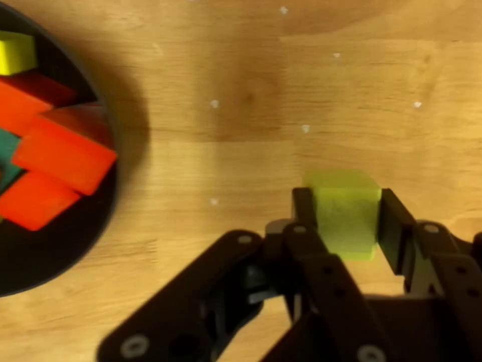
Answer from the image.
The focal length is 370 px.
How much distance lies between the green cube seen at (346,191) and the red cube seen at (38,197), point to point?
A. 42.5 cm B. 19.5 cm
B.
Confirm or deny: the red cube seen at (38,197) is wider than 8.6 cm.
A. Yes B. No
B.
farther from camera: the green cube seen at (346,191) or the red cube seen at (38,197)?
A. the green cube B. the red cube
B.
